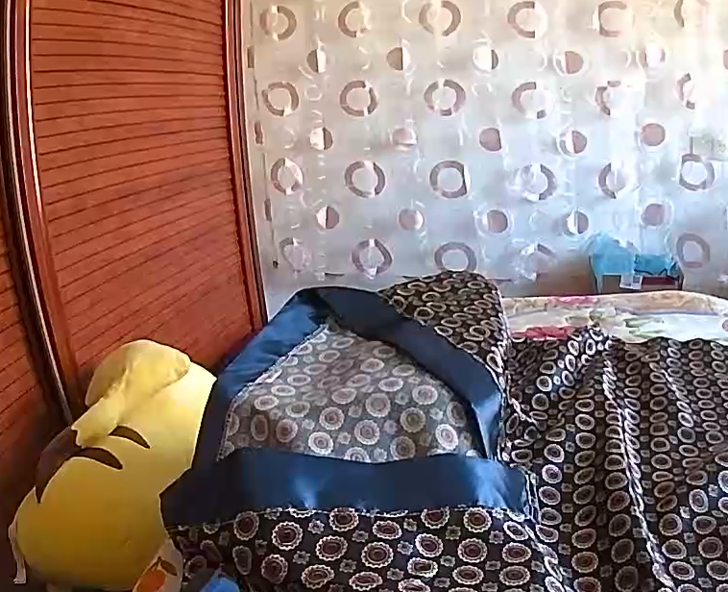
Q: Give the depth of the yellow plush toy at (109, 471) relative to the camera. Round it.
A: around 0.6 m
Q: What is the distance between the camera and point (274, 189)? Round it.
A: around 2.3 m
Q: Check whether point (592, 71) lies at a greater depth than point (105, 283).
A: yes
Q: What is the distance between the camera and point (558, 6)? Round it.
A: around 1.9 m
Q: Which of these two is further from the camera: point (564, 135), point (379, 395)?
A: point (564, 135)
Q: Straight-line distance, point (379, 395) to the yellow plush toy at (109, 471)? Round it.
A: around 0.4 m
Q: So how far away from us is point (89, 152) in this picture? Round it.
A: around 0.8 m
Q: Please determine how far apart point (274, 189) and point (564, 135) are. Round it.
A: around 1.1 m
